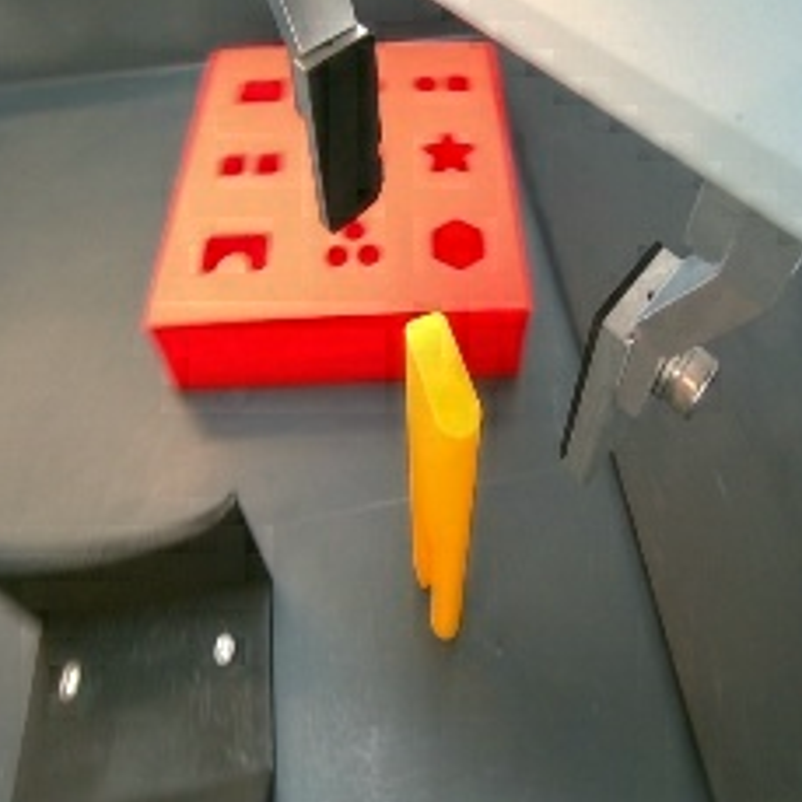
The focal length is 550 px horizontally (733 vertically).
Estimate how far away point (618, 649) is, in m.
0.290
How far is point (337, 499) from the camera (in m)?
0.327
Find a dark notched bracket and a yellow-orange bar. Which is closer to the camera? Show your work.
Dark notched bracket: at (148, 723), depth ~ 26.5 cm
Yellow-orange bar: at (443, 401), depth ~ 17.4 cm
Comparison: 17.4 < 26.5
Answer: yellow-orange bar
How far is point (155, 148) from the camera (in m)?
0.469
